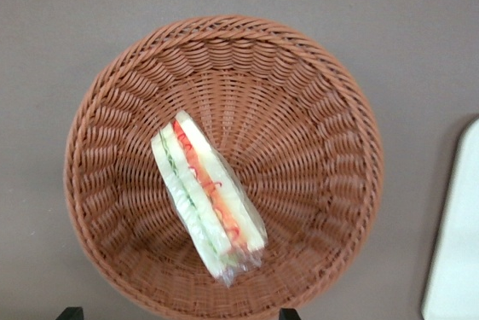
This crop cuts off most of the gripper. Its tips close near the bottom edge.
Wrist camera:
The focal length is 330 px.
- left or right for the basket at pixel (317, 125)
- right
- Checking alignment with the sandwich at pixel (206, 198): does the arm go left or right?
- right
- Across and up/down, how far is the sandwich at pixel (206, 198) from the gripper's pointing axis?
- 1.1 centimeters right and 4.1 centimeters up
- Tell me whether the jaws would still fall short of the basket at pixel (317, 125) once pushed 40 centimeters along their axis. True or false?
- false
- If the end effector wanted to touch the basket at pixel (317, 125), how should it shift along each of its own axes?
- 12.1 centimeters right, 10.3 centimeters up and 18.2 centimeters forward
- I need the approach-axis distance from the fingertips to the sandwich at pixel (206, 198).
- about 11.1 centimeters
